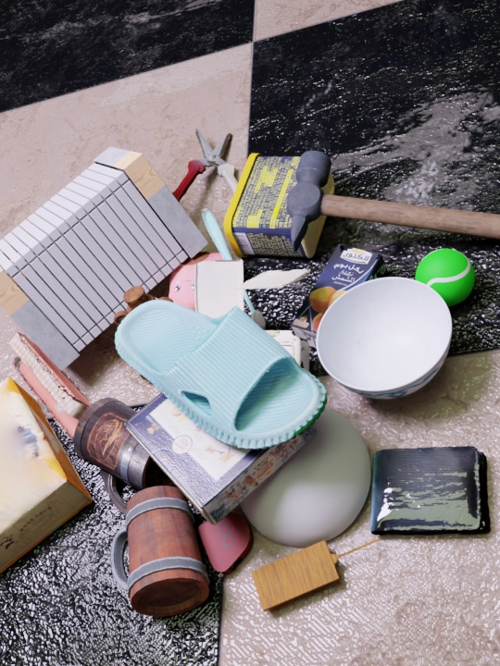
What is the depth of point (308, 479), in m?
0.86
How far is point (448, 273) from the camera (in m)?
0.92
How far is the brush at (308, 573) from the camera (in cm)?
84.2
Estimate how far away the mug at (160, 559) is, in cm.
88.8
